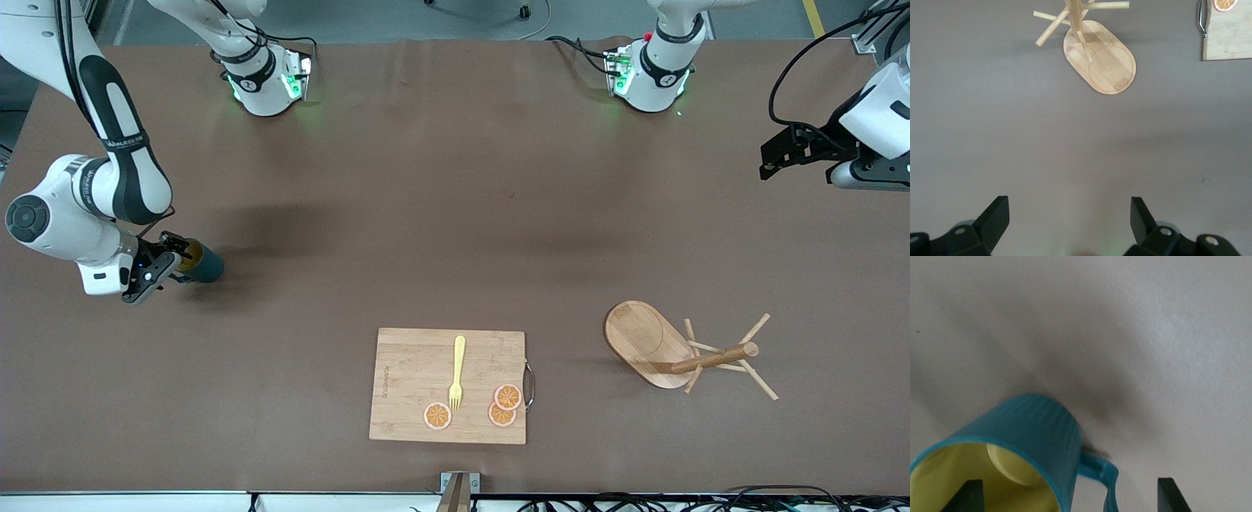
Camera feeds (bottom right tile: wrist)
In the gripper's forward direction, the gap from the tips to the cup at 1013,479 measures 6.4 centimeters.
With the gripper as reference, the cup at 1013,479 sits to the left.
